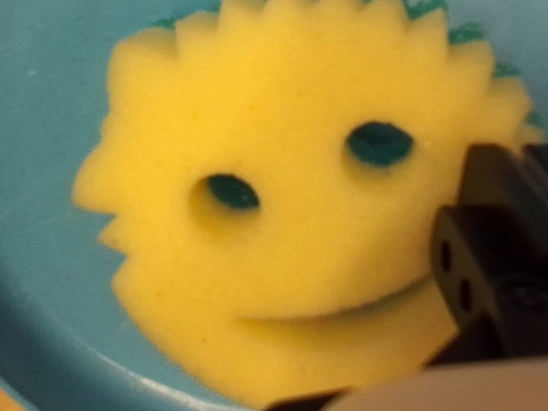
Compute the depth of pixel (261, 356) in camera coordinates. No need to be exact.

17 centimeters.

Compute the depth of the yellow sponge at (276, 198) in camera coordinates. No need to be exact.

16 centimeters.

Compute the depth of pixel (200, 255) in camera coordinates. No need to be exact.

16 centimeters.

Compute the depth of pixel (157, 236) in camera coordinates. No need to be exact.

16 centimeters.

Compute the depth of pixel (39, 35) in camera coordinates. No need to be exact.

18 centimeters.

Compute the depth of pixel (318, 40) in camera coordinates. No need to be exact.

15 centimeters.

